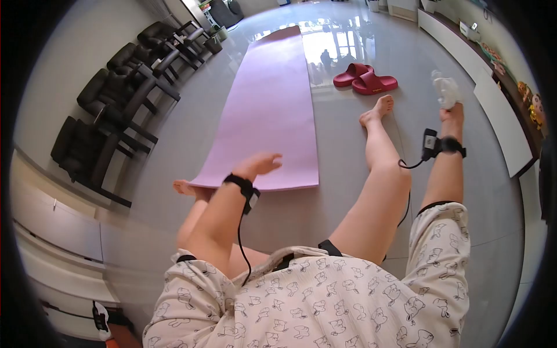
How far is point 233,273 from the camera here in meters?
0.464

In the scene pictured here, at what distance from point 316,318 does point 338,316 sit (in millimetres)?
30

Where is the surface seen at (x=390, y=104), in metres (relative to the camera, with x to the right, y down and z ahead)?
(0.498, -0.343, 0.650)

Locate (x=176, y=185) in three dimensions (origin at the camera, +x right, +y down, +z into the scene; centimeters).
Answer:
(-53.2, 3.1, 79.5)

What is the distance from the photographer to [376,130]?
591 millimetres

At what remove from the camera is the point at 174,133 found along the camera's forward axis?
1.407m

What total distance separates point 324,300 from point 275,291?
9.7 centimetres

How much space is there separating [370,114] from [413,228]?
591 millimetres

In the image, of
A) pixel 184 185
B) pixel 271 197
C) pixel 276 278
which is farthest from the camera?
pixel 184 185

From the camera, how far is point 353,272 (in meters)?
0.248

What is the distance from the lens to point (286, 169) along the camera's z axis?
2.179 feet

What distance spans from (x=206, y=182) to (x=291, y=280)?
1.870ft

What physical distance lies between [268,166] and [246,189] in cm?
10.0

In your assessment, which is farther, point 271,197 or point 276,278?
point 271,197

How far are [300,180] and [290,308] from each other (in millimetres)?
465

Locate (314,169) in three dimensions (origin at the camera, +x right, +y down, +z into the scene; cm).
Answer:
(12.5, -3.8, 67.5)

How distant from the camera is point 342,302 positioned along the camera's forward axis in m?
0.197

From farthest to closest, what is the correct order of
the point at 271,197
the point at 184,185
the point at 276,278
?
the point at 184,185
the point at 271,197
the point at 276,278

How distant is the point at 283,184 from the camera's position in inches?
25.54

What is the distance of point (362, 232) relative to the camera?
15.94 inches

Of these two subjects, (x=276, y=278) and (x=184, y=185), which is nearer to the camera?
(x=276, y=278)

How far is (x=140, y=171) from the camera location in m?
1.347
